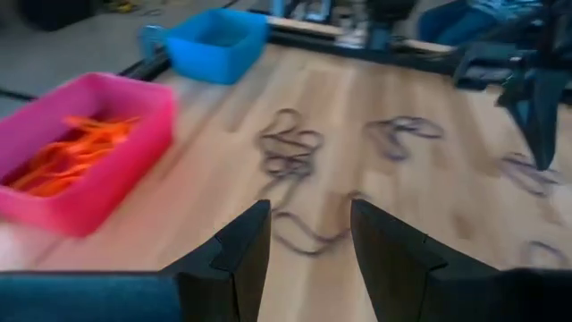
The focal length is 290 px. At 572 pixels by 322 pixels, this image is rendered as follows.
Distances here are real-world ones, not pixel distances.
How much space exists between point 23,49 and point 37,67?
0.395 meters

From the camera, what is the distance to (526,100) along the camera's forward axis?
251 millimetres

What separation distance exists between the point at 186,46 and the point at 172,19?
10.661 feet

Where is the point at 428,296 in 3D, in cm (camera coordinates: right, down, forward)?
(2.9, 2.7, 5.9)

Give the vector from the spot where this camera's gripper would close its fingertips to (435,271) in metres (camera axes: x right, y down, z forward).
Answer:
(0.020, 0.003, -0.052)

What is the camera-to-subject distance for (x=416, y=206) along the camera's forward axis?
1.069 feet

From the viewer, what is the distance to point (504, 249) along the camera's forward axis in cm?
29.2

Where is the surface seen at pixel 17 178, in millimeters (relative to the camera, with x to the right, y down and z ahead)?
(-280, 16, 297)

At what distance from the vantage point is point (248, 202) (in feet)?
1.023

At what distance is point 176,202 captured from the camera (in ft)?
0.998

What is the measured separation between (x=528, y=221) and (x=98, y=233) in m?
0.451

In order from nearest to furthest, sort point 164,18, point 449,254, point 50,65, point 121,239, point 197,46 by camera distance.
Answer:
1. point 449,254
2. point 121,239
3. point 197,46
4. point 50,65
5. point 164,18

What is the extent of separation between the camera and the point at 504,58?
0.818ft

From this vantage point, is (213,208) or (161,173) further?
(161,173)

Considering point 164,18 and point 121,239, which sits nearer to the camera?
point 121,239

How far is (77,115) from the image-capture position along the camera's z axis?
0.351m

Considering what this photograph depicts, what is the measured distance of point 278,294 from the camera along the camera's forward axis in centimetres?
24.2

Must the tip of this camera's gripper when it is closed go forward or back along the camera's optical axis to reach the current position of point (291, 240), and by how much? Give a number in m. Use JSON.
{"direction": "forward", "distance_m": 0.173}

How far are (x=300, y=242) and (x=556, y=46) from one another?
11.07 inches

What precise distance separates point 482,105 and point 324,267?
0.440 meters

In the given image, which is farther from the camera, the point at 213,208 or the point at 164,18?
the point at 164,18

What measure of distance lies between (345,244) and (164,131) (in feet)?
0.785

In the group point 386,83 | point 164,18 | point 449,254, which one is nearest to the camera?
point 449,254

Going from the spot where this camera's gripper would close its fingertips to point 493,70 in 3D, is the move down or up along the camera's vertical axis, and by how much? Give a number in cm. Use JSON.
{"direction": "up", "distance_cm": 10.4}

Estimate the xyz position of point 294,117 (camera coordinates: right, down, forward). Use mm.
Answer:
(10, -69, 436)

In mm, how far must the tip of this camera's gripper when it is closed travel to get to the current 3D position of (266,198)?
212

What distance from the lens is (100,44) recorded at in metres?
2.566
